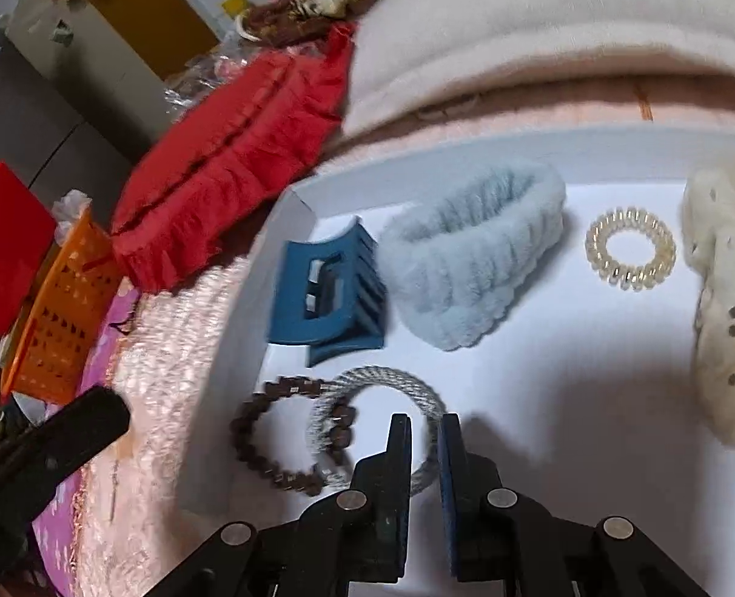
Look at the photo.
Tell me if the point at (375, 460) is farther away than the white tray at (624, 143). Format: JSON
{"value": false}
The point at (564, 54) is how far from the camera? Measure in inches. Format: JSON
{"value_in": 6.4}
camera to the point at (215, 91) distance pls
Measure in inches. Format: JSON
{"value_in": 14.2}
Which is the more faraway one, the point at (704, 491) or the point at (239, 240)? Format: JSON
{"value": "point at (239, 240)"}
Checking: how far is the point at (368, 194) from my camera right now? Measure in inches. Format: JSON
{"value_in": 8.8}
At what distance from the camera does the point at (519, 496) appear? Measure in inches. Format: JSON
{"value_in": 2.8}
